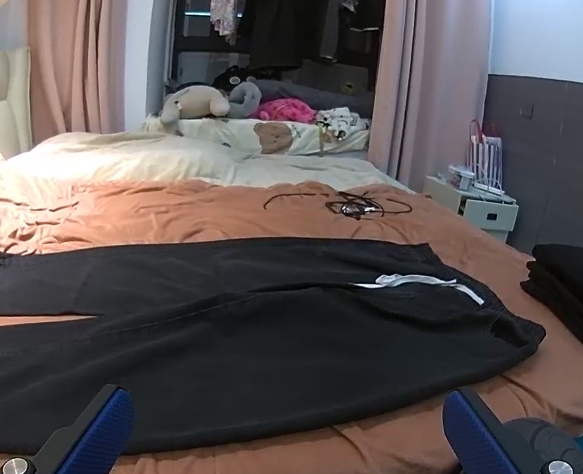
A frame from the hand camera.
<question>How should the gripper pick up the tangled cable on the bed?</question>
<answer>Gently, without yanking or snagging it</answer>
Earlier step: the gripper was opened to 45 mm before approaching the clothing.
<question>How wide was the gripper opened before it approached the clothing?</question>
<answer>45 mm</answer>
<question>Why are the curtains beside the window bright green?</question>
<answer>The curtains aren't green; they are a pale pink.</answer>
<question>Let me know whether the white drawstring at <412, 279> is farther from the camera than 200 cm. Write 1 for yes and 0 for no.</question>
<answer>0</answer>
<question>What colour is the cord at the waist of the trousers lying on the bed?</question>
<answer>White</answer>
